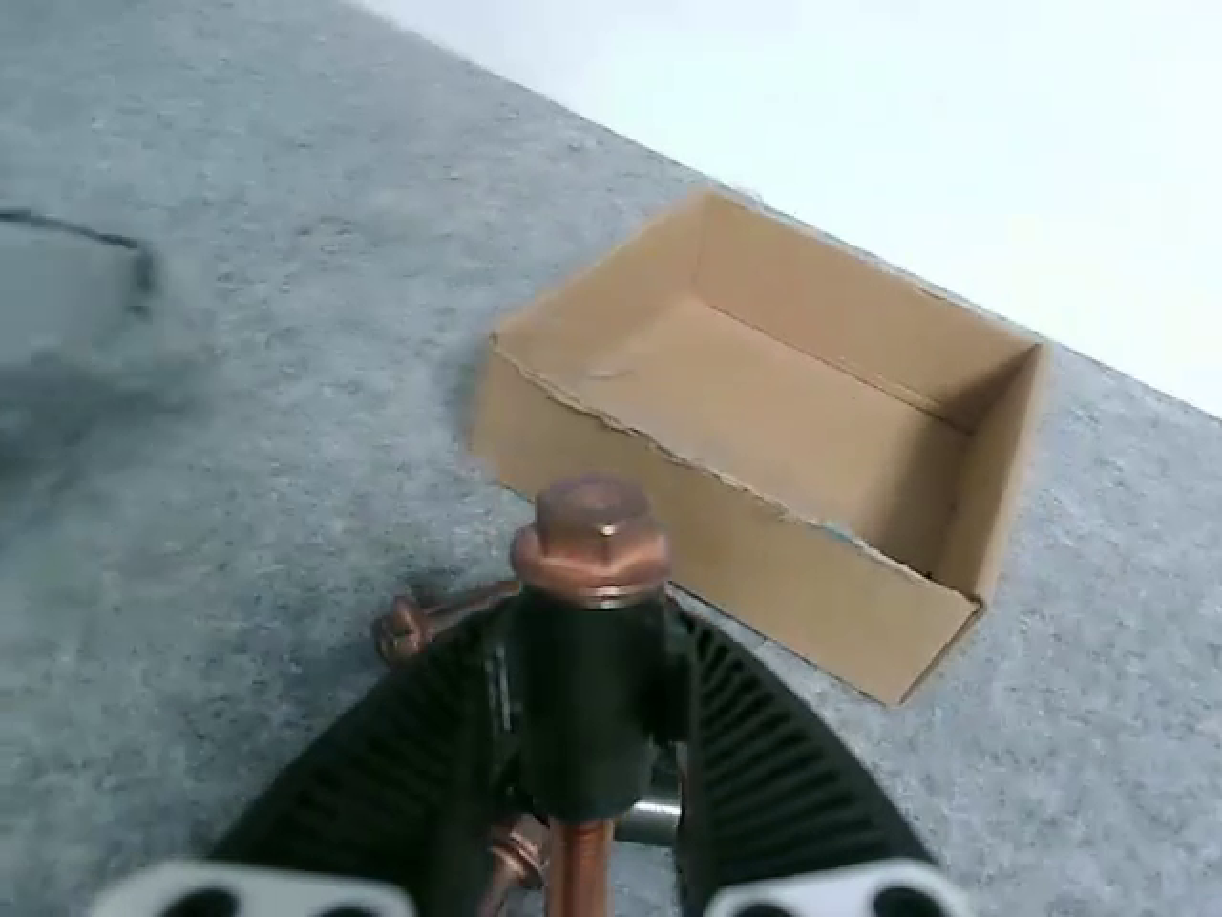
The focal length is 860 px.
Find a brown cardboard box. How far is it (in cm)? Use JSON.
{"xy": [821, 421], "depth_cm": 33.4}
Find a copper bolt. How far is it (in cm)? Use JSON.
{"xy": [596, 549], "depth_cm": 10.7}
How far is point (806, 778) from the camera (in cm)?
9.0
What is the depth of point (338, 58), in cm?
48.3
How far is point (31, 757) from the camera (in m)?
0.19
